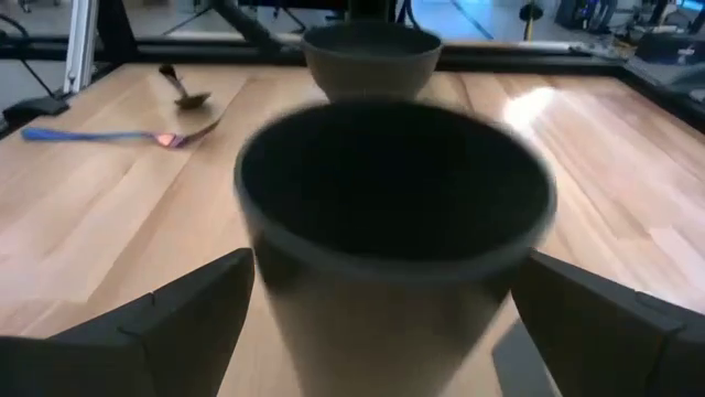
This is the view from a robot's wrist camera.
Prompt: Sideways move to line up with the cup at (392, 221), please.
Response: 0.6 cm to the right

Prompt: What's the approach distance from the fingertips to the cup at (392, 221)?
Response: roughly 2.9 cm

